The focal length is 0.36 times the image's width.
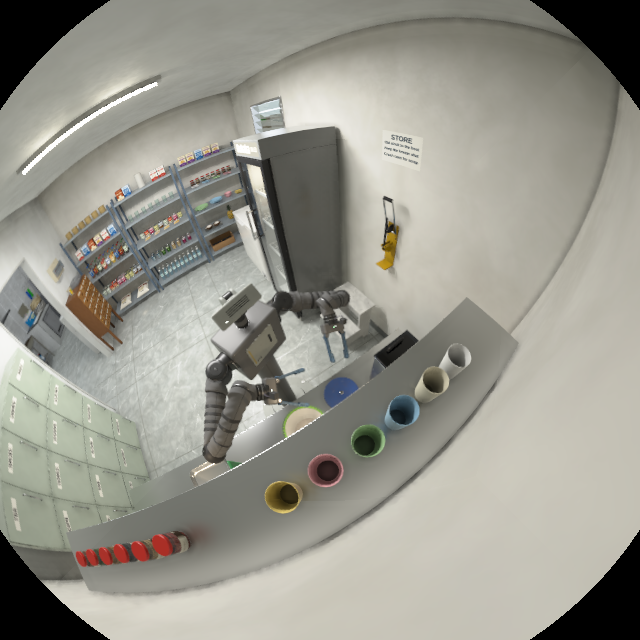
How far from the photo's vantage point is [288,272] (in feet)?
6.65

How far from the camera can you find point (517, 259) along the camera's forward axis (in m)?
0.82

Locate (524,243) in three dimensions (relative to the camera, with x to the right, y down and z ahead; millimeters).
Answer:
(968, -362, 744)

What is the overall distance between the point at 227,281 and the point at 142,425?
7.680ft

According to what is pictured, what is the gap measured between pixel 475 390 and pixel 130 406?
10.989 feet

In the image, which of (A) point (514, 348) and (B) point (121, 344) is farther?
(B) point (121, 344)

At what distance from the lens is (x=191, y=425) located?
1960 millimetres

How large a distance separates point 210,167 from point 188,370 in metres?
3.10

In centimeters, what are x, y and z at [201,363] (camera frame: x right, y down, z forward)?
(-138.1, 50.7, 241.5)

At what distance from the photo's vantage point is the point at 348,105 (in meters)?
1.08

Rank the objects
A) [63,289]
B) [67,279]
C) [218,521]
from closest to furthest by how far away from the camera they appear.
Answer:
[218,521] → [63,289] → [67,279]

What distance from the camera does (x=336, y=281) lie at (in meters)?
2.52

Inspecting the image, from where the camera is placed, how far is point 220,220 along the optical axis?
3.52 m

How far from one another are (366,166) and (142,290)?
152.77 inches

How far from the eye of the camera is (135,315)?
3047 millimetres

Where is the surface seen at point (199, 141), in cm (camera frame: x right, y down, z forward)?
(-184.7, -273.6, 244.2)

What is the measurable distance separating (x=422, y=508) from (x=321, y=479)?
0.940ft

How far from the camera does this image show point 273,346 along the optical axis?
1.19 m

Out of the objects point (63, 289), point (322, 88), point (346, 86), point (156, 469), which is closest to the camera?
point (346, 86)

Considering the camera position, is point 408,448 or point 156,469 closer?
point 408,448

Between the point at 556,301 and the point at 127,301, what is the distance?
4.83 m

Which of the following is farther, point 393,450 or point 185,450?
point 185,450

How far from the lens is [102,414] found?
4.746 ft
